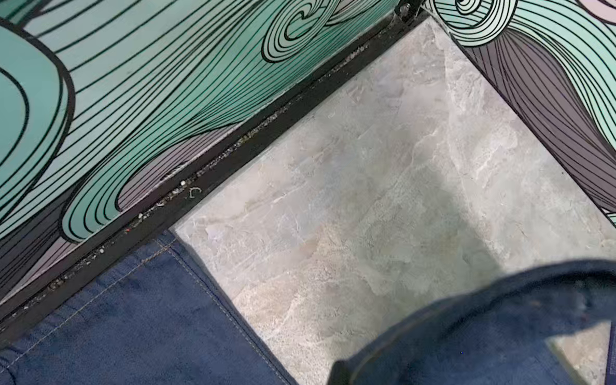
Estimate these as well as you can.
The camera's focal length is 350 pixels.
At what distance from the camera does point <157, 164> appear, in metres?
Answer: It's about 0.370 m away.
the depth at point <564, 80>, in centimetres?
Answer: Estimated at 44.3 cm.
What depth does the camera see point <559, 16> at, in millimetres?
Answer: 405 mm.
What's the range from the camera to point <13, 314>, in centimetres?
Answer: The camera is 35.9 cm from point <13, 314>.
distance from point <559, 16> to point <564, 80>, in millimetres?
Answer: Just about 84 mm.
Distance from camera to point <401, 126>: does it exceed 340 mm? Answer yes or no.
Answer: yes
